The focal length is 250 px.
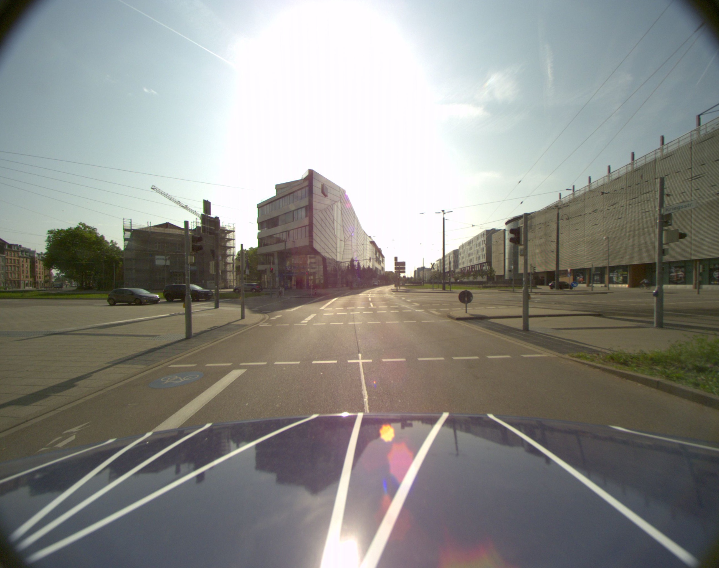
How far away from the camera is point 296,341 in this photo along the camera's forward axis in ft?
24.9

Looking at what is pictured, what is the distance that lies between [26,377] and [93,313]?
13.3 metres

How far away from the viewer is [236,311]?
15857 millimetres

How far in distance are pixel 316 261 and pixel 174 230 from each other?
3185cm

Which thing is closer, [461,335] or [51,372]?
[51,372]

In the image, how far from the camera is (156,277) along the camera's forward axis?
180 feet

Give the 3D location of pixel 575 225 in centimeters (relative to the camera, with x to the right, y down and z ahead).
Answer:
(5368, -1544, 6315)

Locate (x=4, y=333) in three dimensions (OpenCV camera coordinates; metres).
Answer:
(-11.98, 1.56, 8.50)

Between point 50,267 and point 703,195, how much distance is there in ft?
421

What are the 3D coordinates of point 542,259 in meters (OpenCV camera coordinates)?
(54.83, -8.21, 76.02)

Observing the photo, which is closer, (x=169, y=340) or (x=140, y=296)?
(x=169, y=340)

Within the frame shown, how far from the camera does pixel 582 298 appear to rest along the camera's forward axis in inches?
902

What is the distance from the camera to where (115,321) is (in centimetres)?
1114

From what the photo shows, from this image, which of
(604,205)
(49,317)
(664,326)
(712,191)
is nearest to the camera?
(664,326)

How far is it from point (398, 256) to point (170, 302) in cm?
3430

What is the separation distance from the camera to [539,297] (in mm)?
24612

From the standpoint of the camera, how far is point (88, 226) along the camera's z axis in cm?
6620

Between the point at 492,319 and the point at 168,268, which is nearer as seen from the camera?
the point at 492,319

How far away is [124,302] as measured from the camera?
21.3m

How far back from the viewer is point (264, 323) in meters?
11.5

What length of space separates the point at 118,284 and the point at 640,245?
10555 centimetres

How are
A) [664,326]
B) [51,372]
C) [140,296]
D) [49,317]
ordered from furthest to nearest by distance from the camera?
[140,296] → [49,317] → [664,326] → [51,372]

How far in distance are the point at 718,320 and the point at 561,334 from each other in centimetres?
905
